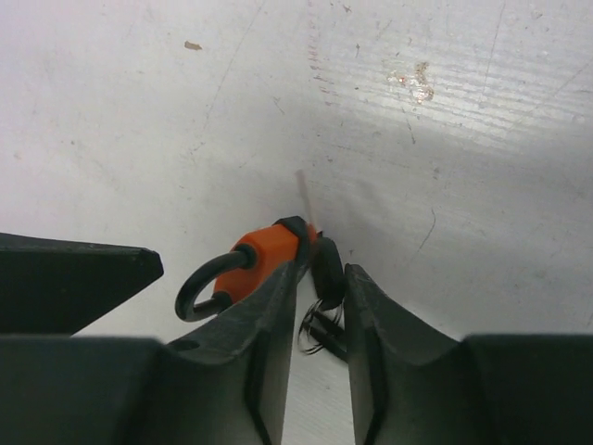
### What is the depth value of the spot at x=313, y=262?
Approximately 19.1 centimetres

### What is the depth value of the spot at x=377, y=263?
Approximately 18.4 centimetres

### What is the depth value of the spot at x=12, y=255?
Approximately 12.0 centimetres

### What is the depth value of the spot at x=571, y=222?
Approximately 14.1 centimetres

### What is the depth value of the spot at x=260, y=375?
Approximately 8.0 centimetres

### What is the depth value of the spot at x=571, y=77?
Approximately 13.4 centimetres

